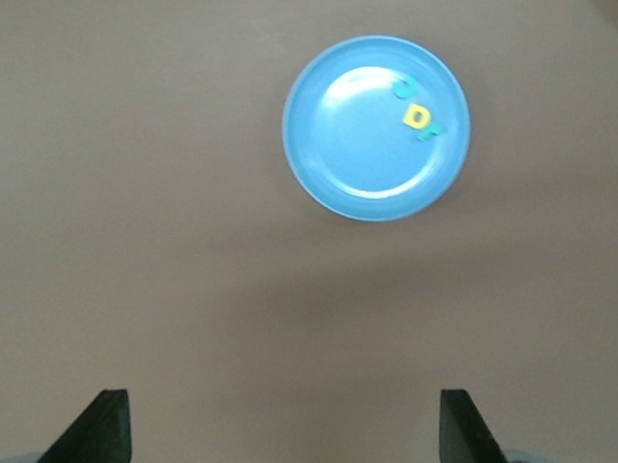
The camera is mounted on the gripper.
need distance the point at (559, 155) to the point at (572, 336)
Give it in inches. A rough figure will do. Answer in JSON. Answer: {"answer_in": 8}
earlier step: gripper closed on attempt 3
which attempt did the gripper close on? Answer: it closed on attempt 3.
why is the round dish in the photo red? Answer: it's actually blue, not red.
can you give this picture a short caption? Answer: small toy letters on a plate
What's the straight distance from the point at (553, 355) over to the blue plate seen at (350, 149)? Give it in inches. A rough figure will do. Answer in JSON. Answer: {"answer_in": 14}
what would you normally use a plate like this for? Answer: it's normally used for serving or holding food.
